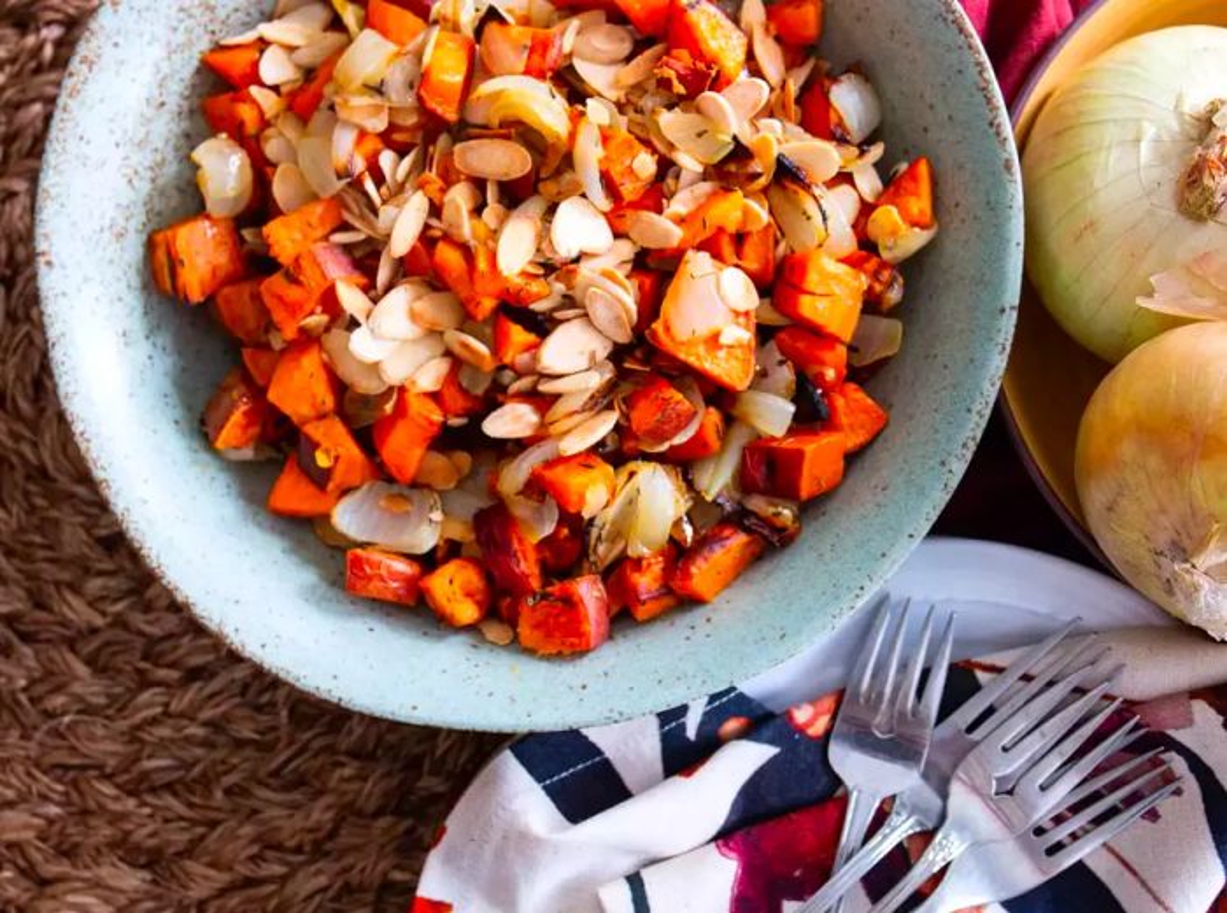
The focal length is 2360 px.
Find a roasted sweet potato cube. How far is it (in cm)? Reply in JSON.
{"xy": [794, 465], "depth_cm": 54.3}
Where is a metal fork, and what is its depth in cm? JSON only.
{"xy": [884, 719], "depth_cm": 59.9}
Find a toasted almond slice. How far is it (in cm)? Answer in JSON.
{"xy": [519, 235], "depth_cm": 53.5}
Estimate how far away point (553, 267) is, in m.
0.538
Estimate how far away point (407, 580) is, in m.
0.557
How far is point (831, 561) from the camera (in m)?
0.549
